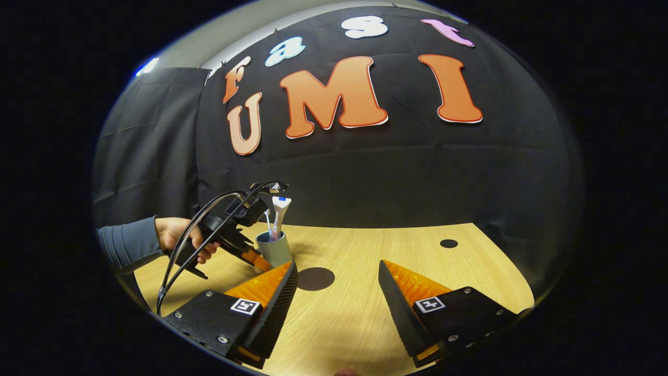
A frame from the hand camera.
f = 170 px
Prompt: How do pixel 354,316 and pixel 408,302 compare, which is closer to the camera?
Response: Pixel 408,302.

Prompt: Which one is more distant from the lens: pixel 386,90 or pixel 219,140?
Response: That's pixel 219,140.

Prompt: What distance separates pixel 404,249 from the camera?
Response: The depth is 39.3 cm.

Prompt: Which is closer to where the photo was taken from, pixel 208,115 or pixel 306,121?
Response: Pretty sure it's pixel 306,121.

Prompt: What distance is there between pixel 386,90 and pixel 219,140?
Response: Looks like 84.0 cm.

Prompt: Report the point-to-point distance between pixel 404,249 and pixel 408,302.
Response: It comes to 35.9 cm.

